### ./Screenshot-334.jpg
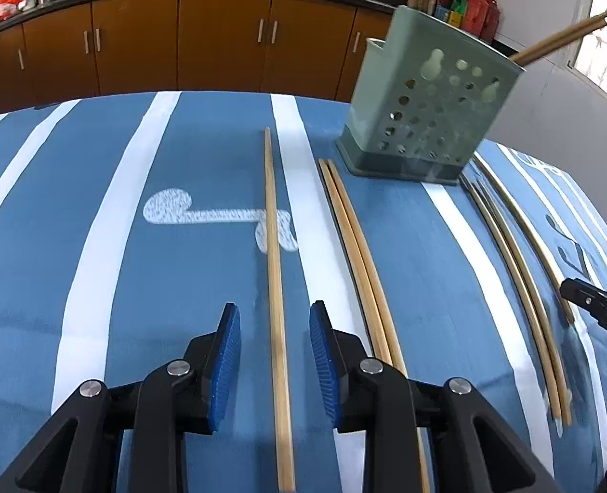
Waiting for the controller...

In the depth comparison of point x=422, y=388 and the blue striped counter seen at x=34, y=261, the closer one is point x=422, y=388.
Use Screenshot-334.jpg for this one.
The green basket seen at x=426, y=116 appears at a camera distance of 0.201 metres.
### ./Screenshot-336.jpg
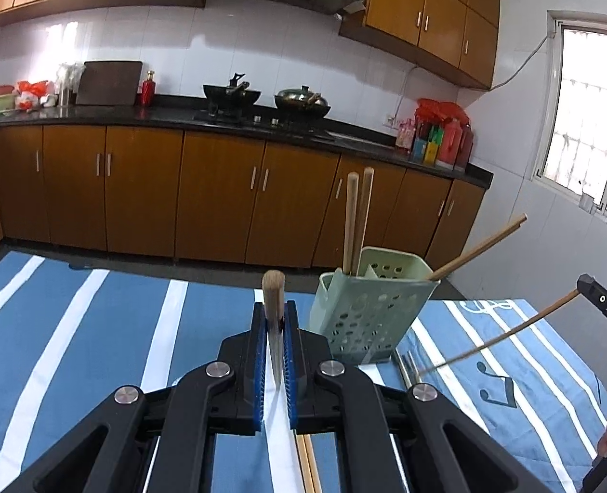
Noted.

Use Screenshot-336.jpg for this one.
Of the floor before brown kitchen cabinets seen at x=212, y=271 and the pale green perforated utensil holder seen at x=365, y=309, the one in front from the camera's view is the pale green perforated utensil holder.
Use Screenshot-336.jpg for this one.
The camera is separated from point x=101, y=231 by 1.252 metres.
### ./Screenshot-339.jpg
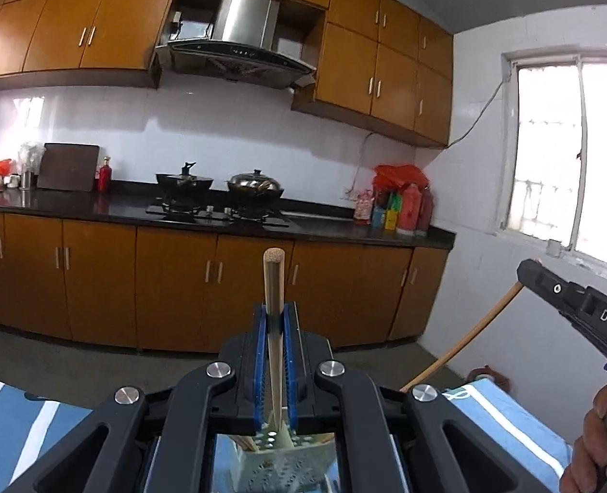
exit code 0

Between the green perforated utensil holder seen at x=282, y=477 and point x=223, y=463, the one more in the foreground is the green perforated utensil holder seen at x=282, y=477.
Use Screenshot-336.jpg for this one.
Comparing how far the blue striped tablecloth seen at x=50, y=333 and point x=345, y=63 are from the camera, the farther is point x=345, y=63.
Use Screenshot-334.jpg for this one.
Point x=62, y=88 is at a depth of 0.858 metres.
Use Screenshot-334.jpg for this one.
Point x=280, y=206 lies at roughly 0.196 metres from the camera.
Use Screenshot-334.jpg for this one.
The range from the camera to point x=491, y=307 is 0.179 metres.
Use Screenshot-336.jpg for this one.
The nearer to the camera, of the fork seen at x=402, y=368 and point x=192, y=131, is the fork seen at x=402, y=368.
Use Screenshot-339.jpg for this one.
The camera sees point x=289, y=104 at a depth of 1.797 metres.
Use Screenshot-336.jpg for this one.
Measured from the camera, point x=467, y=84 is 1.769 metres away.
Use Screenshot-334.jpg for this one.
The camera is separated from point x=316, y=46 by 1.089 metres.
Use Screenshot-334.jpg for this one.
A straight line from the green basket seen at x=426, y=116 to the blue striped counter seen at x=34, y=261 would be 0.289 metres long.
